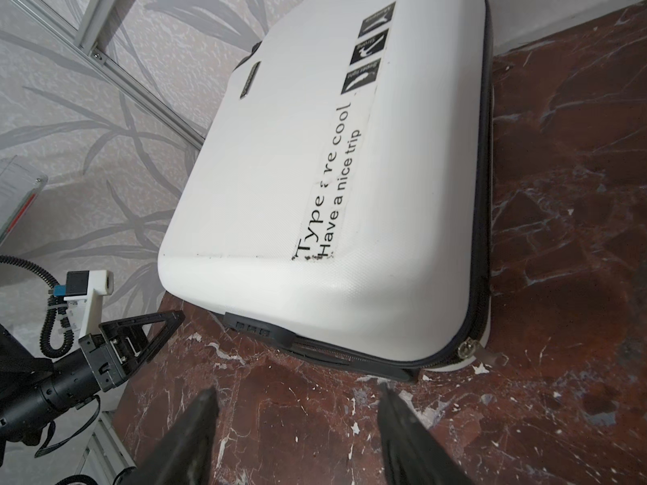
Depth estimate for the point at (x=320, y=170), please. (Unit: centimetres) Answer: approximately 18.3 centimetres
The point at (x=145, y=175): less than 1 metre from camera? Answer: yes
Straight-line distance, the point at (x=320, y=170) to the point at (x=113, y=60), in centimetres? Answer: approximately 76.7 centimetres
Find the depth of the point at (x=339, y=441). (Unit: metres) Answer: approximately 0.313 metres
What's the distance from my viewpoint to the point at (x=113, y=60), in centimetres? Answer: approximately 61.7 centimetres
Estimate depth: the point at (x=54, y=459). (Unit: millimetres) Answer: approximately 550 millimetres
